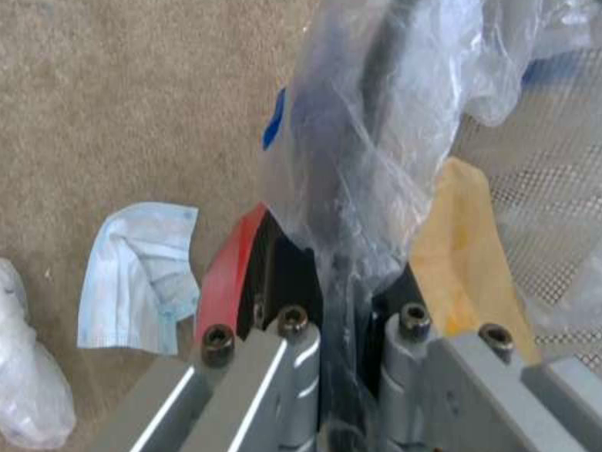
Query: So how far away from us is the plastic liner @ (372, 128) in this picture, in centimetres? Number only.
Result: 10.3
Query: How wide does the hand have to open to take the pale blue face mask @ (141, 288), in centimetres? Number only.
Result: 10.2
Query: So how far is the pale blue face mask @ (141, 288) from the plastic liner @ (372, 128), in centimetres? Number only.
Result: 30.9
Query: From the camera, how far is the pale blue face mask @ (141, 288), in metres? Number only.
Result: 0.356
